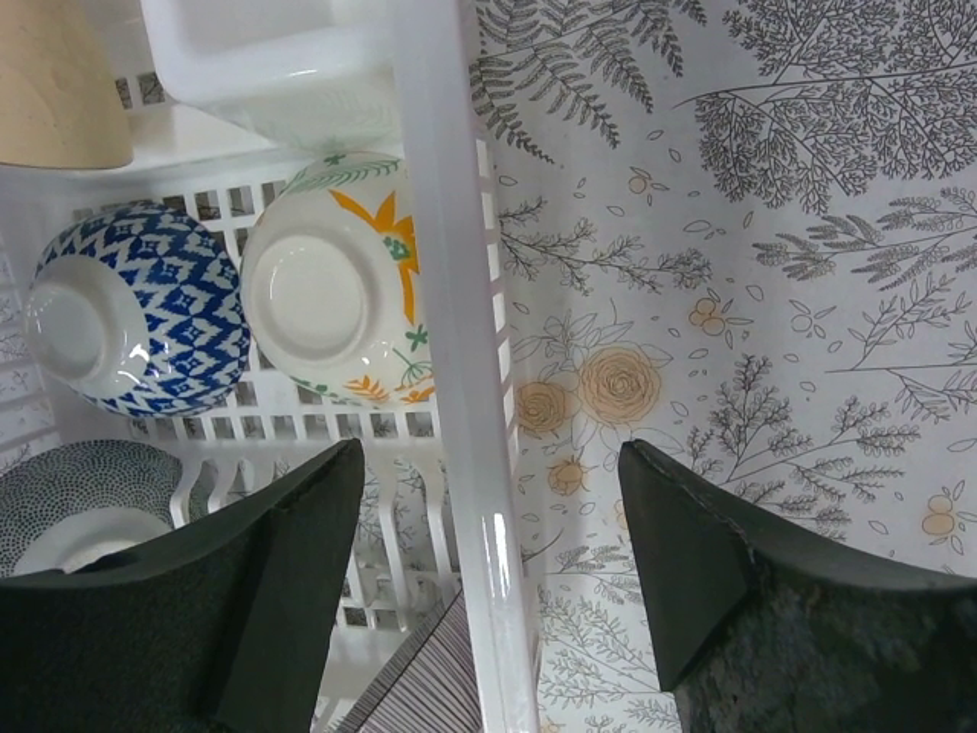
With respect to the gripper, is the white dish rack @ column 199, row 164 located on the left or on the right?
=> left
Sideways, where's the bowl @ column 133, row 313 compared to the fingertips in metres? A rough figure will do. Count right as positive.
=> -0.17
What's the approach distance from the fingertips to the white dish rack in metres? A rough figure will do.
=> 0.18
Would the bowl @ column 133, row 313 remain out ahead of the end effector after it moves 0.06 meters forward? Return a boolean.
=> True
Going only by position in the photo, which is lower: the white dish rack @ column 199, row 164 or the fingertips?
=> The fingertips
